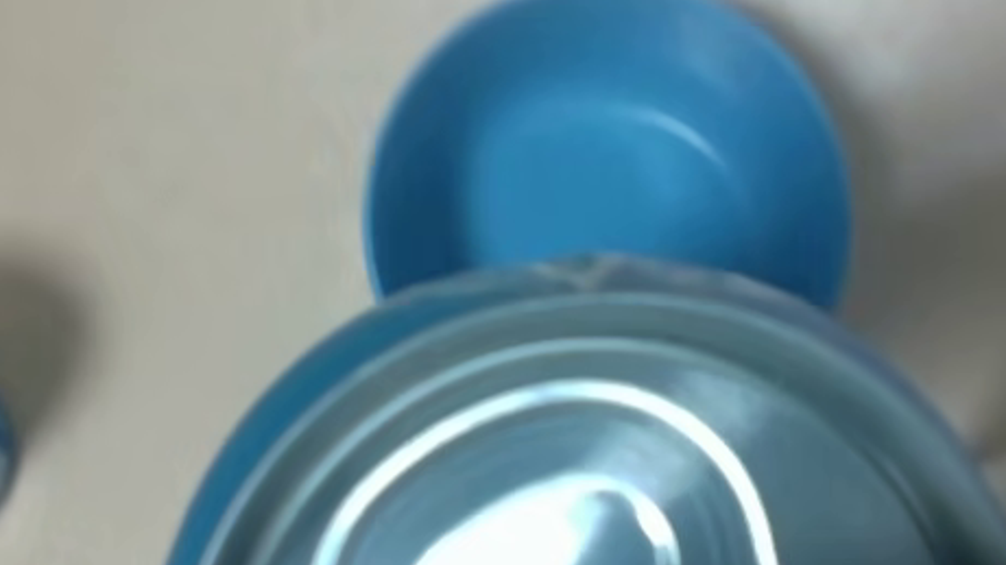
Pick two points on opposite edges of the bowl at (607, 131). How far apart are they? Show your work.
Real size ≈ 11.4 cm
Edge pixels: (380, 133), (838, 147)
Size in pixels = √((838 - 380)² + (147 - 133)²) = 458 px
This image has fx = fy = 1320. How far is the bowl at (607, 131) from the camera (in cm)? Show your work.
Depth = focal length · real size / size in pixels = 1320 · 11.4 / 458 = 32.9 cm
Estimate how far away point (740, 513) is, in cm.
8.9
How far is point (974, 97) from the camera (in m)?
0.363
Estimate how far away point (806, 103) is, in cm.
33.2
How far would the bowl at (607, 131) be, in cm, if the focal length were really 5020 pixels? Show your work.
Depth = focal length · real size / size in pixels = 5020 · 11.4 / 458 = 125.0 cm
